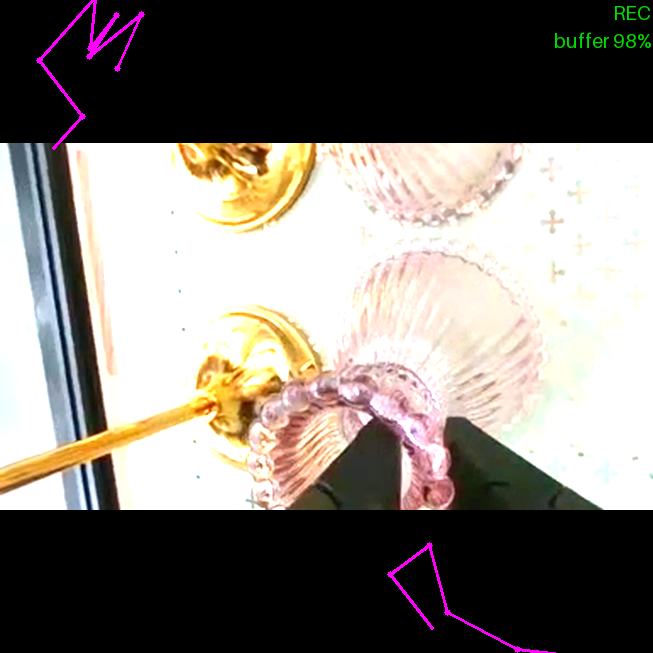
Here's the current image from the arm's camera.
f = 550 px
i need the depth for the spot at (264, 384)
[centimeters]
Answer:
21.8 cm
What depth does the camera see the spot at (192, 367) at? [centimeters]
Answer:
22.5 cm
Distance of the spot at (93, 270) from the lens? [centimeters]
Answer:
48.7 cm
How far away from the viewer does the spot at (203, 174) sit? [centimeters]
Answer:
23.2 cm
